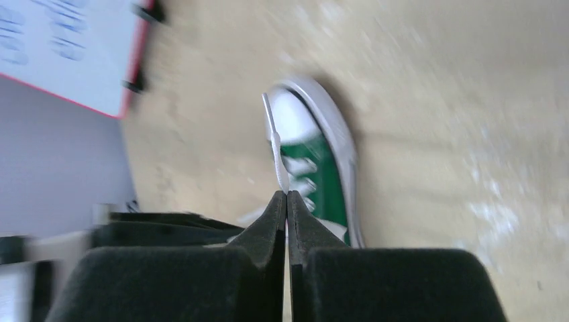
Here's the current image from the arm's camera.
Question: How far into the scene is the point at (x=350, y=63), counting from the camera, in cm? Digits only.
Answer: 25.5

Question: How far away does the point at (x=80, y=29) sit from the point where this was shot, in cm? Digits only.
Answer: 45.3

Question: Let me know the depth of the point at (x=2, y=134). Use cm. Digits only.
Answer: 59.4

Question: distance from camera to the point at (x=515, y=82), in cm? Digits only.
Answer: 18.3

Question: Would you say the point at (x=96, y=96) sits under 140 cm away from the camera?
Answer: Yes.

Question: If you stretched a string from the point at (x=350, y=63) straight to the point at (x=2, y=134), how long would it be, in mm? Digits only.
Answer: 730

